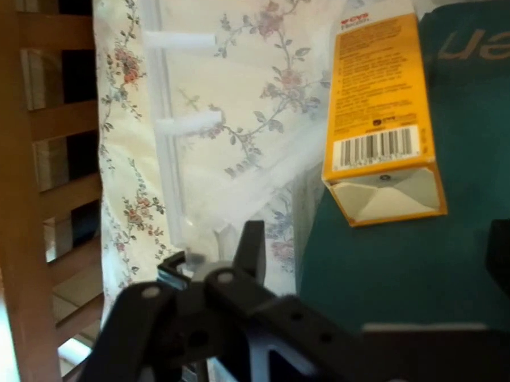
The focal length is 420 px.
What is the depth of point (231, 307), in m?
0.10
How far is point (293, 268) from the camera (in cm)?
44.3
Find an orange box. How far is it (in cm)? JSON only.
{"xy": [382, 179], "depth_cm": 17.9}
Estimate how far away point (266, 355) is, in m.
0.10
